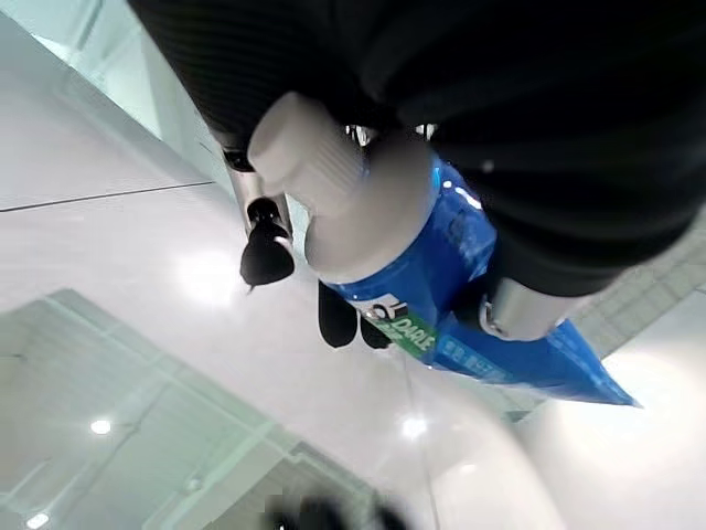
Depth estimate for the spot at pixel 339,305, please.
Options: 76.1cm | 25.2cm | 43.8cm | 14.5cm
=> 14.5cm
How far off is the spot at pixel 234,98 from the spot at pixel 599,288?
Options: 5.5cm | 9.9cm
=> 9.9cm
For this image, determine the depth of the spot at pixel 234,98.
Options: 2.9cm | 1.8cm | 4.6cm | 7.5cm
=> 7.5cm
